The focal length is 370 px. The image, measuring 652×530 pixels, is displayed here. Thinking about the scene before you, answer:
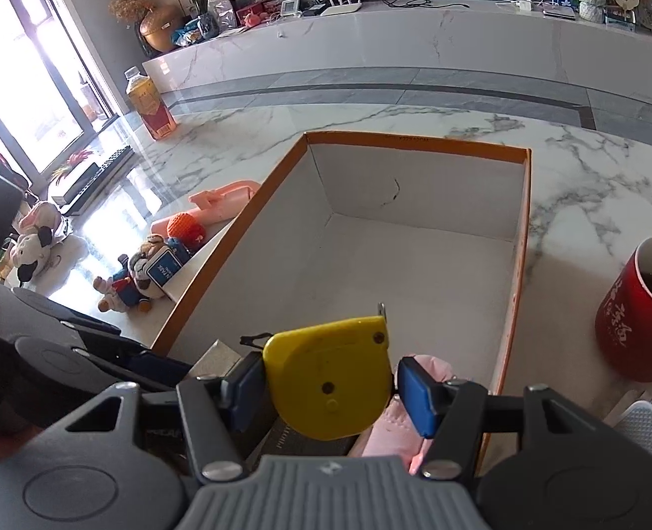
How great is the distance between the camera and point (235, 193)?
18.69 inches

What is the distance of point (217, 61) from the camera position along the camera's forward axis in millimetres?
2032

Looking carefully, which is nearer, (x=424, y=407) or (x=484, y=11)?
(x=424, y=407)

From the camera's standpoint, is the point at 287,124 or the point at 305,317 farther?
the point at 287,124

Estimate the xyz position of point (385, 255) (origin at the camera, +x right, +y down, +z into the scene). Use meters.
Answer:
(0.061, -0.010, 0.383)

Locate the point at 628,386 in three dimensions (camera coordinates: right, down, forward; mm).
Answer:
(254, 100, 227)

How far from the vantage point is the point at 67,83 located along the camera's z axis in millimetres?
2134

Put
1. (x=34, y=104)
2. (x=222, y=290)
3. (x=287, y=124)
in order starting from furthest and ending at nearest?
(x=34, y=104)
(x=287, y=124)
(x=222, y=290)

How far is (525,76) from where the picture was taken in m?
1.331

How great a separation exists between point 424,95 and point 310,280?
1285 millimetres

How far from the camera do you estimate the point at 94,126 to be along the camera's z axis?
2483mm

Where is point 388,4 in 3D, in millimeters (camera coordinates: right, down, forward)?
(290, -1240, 1456)

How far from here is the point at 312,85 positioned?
1693 millimetres

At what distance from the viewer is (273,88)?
180.8 cm

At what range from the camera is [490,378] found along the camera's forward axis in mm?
276

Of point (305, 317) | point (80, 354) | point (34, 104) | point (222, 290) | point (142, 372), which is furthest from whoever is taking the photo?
point (34, 104)

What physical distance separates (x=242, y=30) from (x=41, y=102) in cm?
168.9

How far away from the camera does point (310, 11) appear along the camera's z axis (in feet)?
5.404

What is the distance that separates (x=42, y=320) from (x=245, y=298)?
0.186 meters

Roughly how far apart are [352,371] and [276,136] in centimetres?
54.8

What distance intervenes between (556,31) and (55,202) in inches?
70.99

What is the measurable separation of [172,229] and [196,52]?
2154 millimetres

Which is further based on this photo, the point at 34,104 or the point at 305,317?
the point at 34,104
